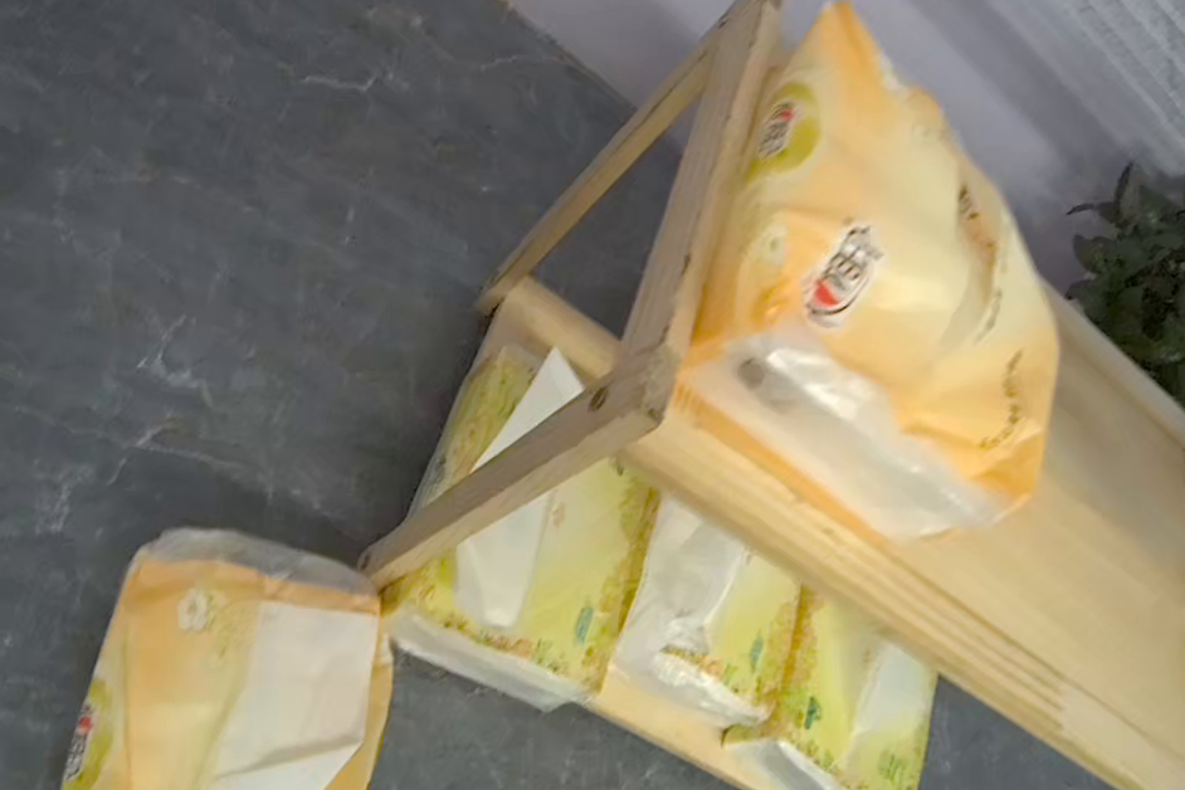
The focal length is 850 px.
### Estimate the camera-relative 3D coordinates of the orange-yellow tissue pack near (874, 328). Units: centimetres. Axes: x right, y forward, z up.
(7.3, 21.6, 2.3)

